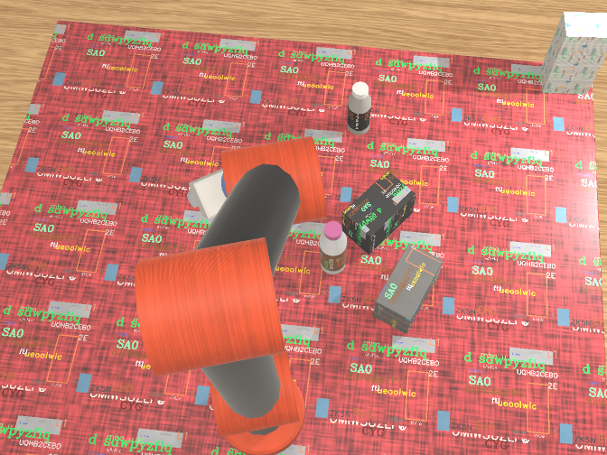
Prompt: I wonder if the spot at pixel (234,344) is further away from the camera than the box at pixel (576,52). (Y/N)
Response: N

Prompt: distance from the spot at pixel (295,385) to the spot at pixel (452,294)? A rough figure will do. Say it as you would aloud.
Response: thirty-three centimetres

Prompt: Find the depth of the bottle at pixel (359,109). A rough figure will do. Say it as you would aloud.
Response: one hundred forty-four centimetres

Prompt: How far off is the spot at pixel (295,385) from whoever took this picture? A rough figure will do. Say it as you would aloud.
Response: one hundred twenty-seven centimetres

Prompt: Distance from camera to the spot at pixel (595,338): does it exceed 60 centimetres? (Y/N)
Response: Y

